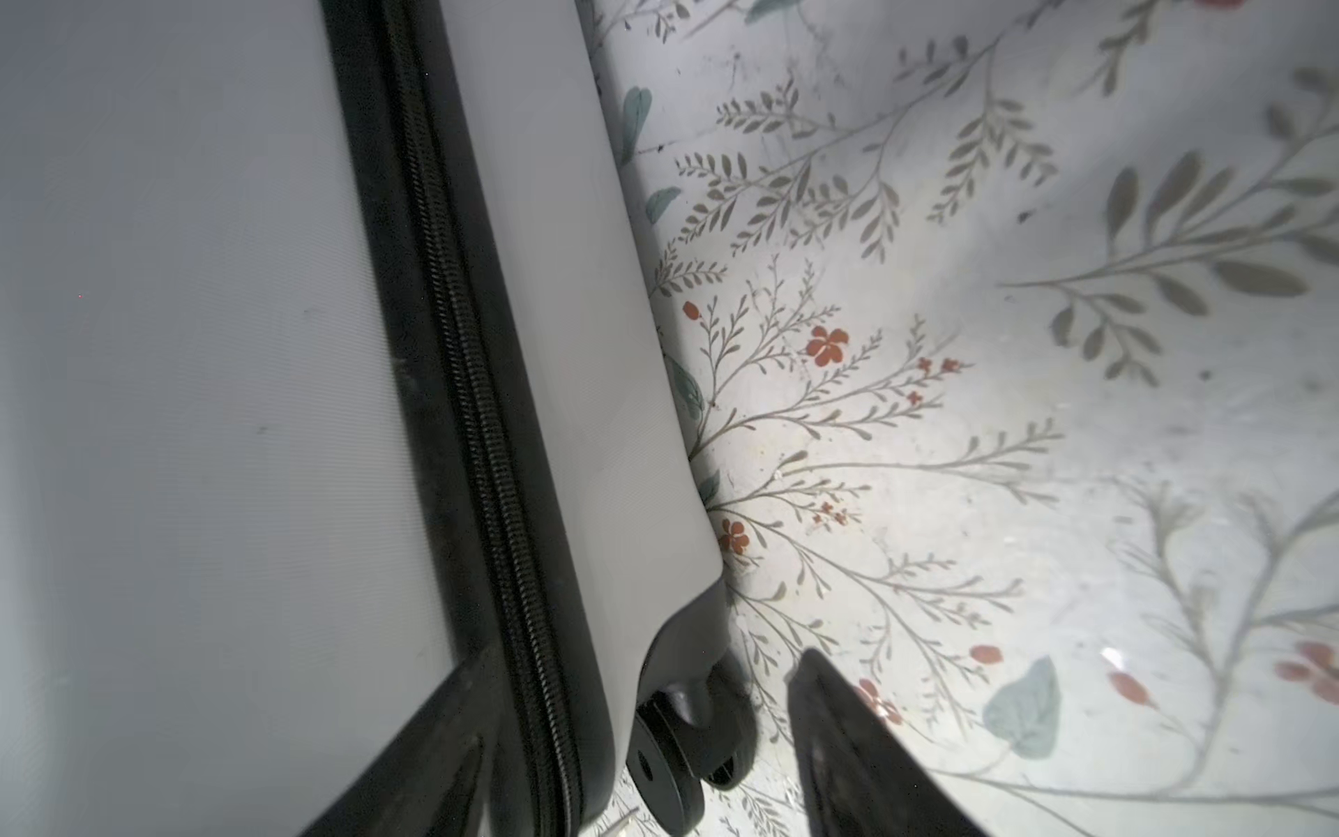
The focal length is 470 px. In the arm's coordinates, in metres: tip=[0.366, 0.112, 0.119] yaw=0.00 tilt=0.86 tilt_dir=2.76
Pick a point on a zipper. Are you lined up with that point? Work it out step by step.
Zipper: pixel (513, 573)
Where the gripper would land if lowered vertically: (861, 520)
Error right in the image ~ -0.052 m
Error up in the image ~ 0.000 m
Image right, in the arm's axes = (cos(yaw), sin(yaw)) = (cos(0.00), sin(0.00)) = (1.000, 0.000)
Image up, in the arm's axes = (-sin(yaw), cos(yaw)) = (0.000, 1.000)
Move = error right * image right + error up * image up = -0.052 * (1.000, 0.000) + 0.000 * (0.000, 1.000) = (-0.052, 0.000) m
Goal = tip + move = (0.366, 0.112) + (-0.052, 0.000) = (0.314, 0.112) m
Length of the move = sqrt((-0.052)**2 + 0.000**2) = 0.052 m
Lined up (within 0.02 m)? 0.052 >= 0.02, so no
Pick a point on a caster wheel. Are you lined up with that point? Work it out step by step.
Caster wheel: pixel (667, 782)
Where the gripper would land if lowered vertically: (861, 520)
Error right in the image ~ -0.054 m
Error up in the image ~ -0.115 m
Image right, in the arm's axes = (cos(yaw), sin(yaw)) = (cos(0.00), sin(0.00)) = (1.000, 0.000)
Image up, in the arm's axes = (-sin(yaw), cos(yaw)) = (0.000, 1.000)
Move = error right * image right + error up * image up = -0.054 * (1.000, 0.000) + (-0.115) * (0.000, 1.000) = (-0.054, -0.115) m
Goal = tip + move = (0.366, 0.112) + (-0.054, -0.115) = (0.312, -0.003) m
Length of the move = sqrt((-0.054)**2 + (-0.115)**2) = 0.127 m
Lined up (within 0.02 m)? 0.127 >= 0.02, so no
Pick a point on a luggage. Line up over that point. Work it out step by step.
Luggage: pixel (360, 565)
Where the gripper would land if lowered vertically: (861, 520)
Error right in the image ~ -0.062 m
Error up in the image ~ 0.011 m, after correcting for the viewing angle (in raw pixels, the point is below the landing spot)
Image right, in the arm's axes = (cos(yaw), sin(yaw)) = (cos(0.00), sin(0.00)) = (1.000, 0.000)
Image up, in the arm's axes = (-sin(yaw), cos(yaw)) = (0.000, 1.000)
Move = error right * image right + error up * image up = -0.062 * (1.000, 0.000) + 0.011 * (0.000, 1.000) = (-0.062, 0.011) m
Goal = tip + move = (0.366, 0.112) + (-0.062, 0.011) = (0.304, 0.123) m
Length of the move = sqrt((-0.062)**2 + 0.011**2) = 0.063 m
Lined up before the move (within 0.02 m)? 0.063 >= 0.02, so no
